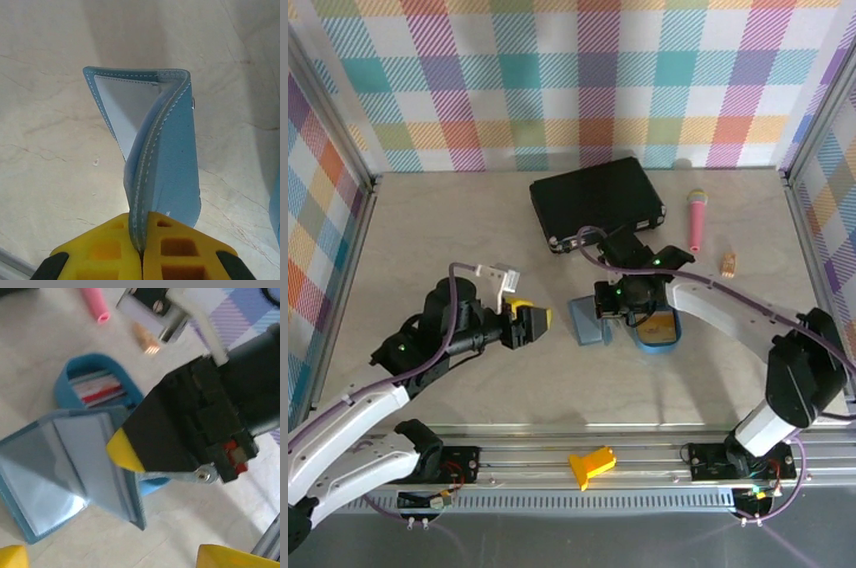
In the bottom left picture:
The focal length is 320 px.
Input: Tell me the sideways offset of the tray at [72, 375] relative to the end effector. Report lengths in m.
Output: Left by 0.047 m
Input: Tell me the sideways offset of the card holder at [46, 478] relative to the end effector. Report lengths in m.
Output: Left by 0.057 m
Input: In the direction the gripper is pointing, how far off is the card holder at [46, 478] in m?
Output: 0.173 m
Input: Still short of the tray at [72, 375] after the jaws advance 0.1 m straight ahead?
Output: Yep
